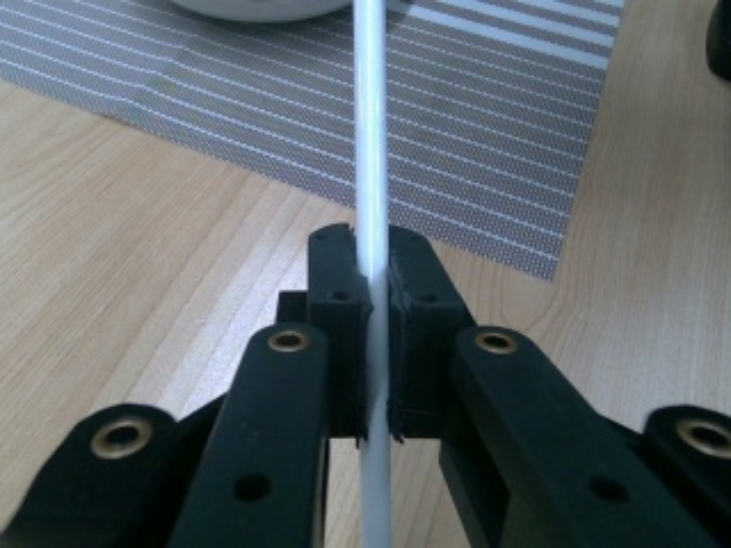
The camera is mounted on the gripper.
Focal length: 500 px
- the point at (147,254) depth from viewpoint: 20.2 centimetres
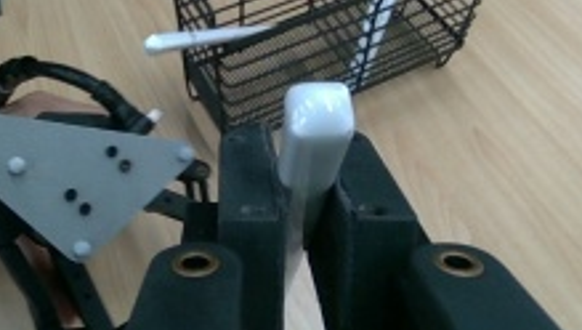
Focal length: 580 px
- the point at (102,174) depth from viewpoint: 22.0 centimetres
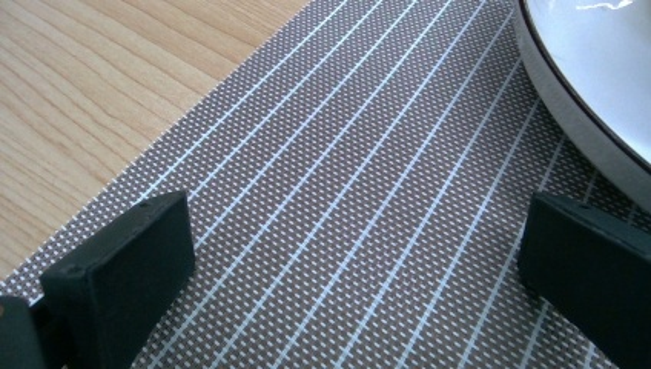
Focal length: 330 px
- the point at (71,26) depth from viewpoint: 14.3 centimetres
